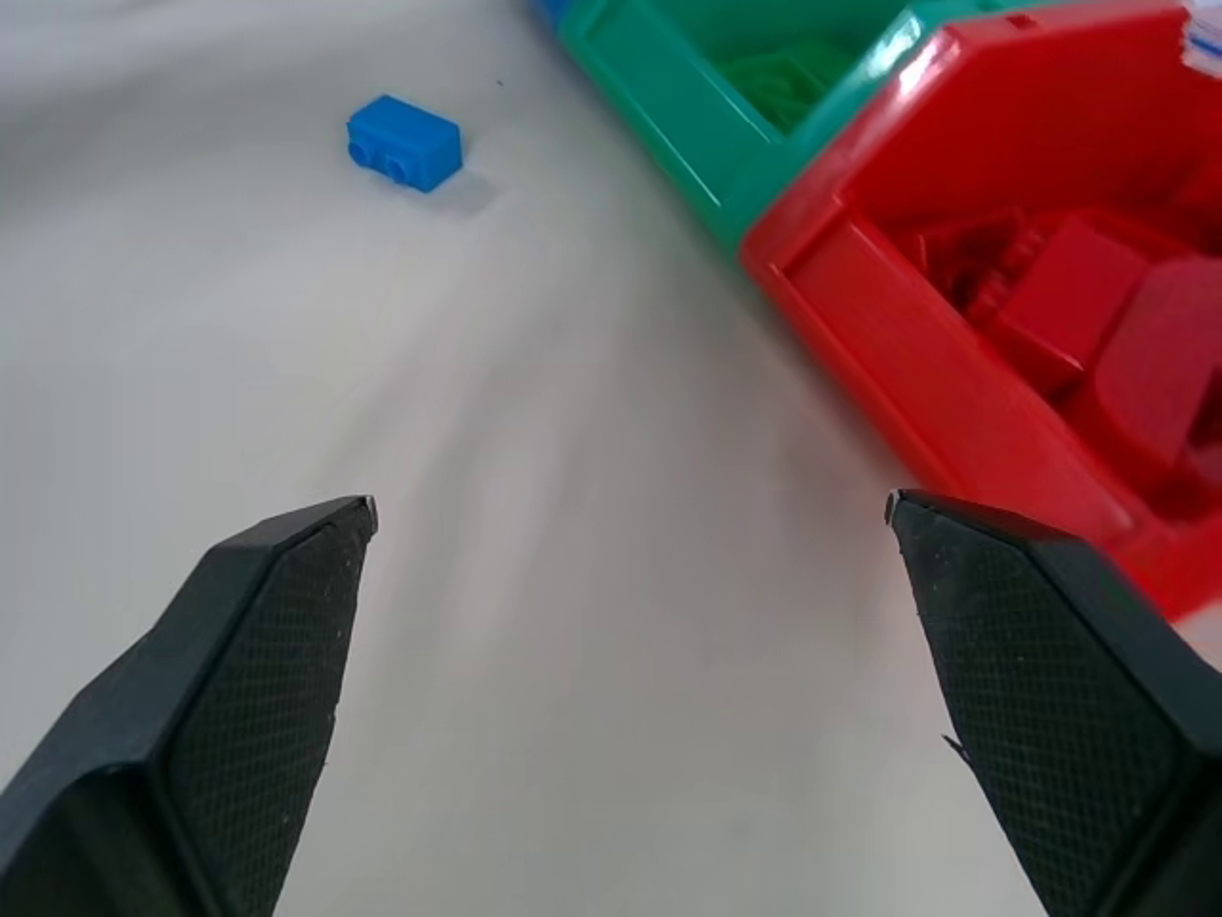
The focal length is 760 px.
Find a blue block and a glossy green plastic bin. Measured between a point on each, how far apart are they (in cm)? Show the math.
Blue block: at (401, 142), depth ≈ 23.0 cm
Glossy green plastic bin: at (718, 115), depth ≈ 20.2 cm
Difference across the image ≈ 9.3 cm
Depth difference = 23.0 - 20.2 = 2.8 cm
Total distance = sqrt(difference across the image^2 + depth difference^2) = sqrt(9.3^2 + 2.8^2) = 9.7 cm
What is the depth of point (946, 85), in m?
0.16
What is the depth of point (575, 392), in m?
0.21
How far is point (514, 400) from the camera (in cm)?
20.4
